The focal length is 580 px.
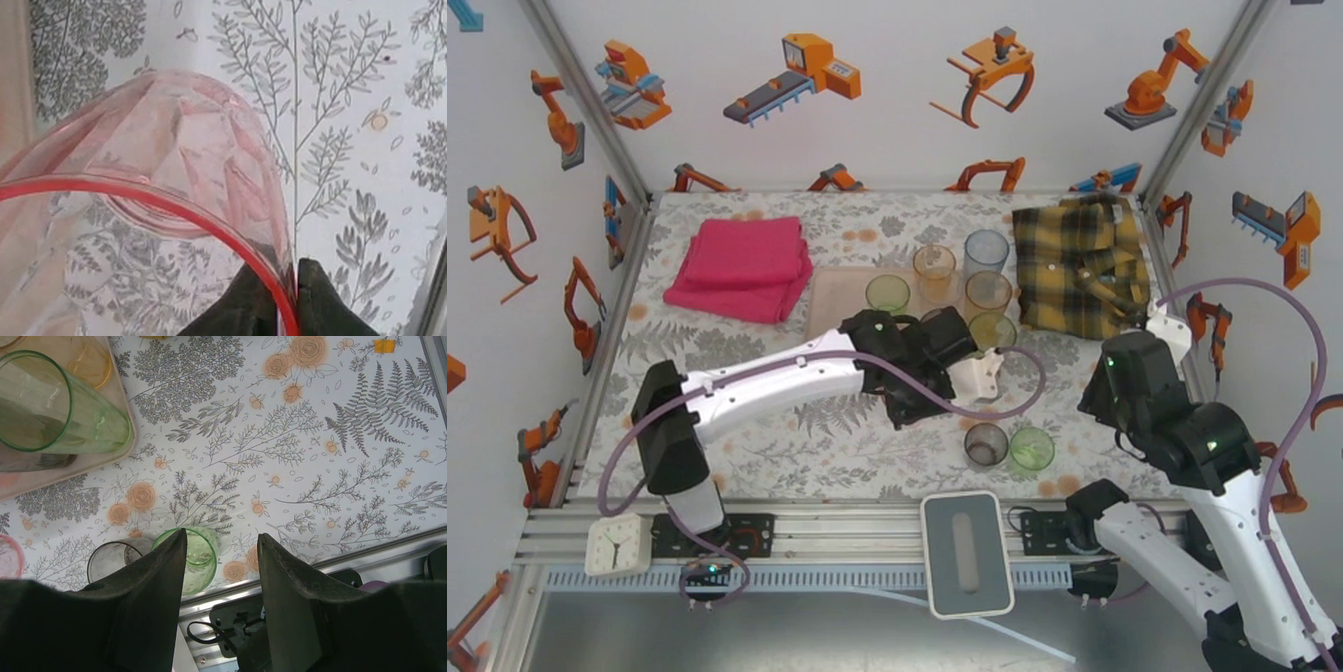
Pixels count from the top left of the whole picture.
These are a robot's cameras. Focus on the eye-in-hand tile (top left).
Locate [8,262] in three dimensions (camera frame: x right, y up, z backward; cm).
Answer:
(-5.6, -2.5, -15.7)

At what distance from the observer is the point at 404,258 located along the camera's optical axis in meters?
0.309

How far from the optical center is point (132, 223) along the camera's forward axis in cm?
21.4

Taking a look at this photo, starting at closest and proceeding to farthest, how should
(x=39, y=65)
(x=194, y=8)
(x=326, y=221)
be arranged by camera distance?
(x=194, y=8) → (x=39, y=65) → (x=326, y=221)

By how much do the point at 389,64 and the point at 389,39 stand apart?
0.012 metres

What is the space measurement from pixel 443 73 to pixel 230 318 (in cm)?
20.2

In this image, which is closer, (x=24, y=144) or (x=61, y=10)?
(x=61, y=10)

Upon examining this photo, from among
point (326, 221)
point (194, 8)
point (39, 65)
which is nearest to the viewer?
point (194, 8)

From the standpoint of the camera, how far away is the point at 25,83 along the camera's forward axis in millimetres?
282

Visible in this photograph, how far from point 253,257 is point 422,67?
0.575 ft

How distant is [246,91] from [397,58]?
71mm

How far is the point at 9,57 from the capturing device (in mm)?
277

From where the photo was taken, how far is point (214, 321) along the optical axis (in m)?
0.096

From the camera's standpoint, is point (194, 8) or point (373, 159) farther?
point (373, 159)

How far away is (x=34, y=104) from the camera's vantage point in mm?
288

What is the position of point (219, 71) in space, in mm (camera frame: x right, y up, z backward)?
(-1, 44, -271)

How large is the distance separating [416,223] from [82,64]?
0.184 metres

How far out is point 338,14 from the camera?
25.2cm

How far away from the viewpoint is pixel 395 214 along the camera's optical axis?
0.296m

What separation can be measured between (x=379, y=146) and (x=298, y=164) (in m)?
0.041

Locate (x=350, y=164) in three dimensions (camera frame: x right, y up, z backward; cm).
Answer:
(6.3, 0.1, -28.6)

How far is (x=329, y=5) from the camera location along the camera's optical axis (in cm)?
25.1

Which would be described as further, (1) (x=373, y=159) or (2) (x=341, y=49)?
(1) (x=373, y=159)
